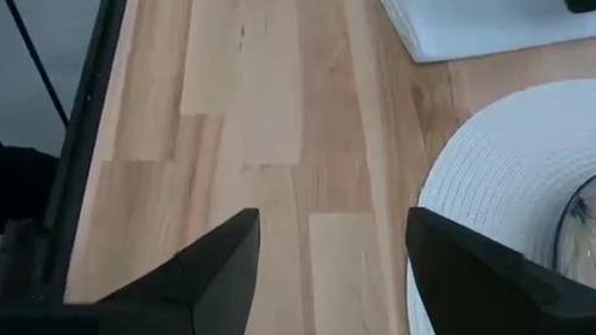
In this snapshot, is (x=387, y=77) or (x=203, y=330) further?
(x=387, y=77)

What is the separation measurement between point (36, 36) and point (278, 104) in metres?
1.262

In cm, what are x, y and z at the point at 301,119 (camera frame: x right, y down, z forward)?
(0.2, -3.5, 28.4)

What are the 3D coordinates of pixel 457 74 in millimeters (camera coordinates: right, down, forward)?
(131, -77, 319)

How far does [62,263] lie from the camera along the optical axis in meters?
0.223

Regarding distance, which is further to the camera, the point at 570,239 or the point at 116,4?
the point at 116,4

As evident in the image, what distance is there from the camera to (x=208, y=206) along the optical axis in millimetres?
248

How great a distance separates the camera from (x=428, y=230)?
0.091m

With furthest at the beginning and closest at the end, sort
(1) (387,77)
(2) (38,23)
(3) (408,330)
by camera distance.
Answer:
(2) (38,23), (1) (387,77), (3) (408,330)

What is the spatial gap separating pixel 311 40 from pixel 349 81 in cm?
4.9

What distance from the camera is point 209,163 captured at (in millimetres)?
261

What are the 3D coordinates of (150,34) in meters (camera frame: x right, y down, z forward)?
(-0.116, -0.105, 0.303)

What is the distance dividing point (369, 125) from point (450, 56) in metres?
0.104

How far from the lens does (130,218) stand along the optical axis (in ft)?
0.785

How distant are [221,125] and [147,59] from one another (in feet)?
0.268

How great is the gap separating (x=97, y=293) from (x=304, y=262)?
119 mm

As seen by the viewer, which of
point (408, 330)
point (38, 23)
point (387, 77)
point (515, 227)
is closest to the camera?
point (408, 330)

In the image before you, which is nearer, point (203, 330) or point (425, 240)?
point (203, 330)

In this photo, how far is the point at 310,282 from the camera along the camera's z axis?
9.23 inches

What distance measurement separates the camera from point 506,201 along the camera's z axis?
27.0 centimetres

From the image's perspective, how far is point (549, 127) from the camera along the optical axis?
30.2cm

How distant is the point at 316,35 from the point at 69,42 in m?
1.173

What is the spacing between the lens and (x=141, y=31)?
303mm
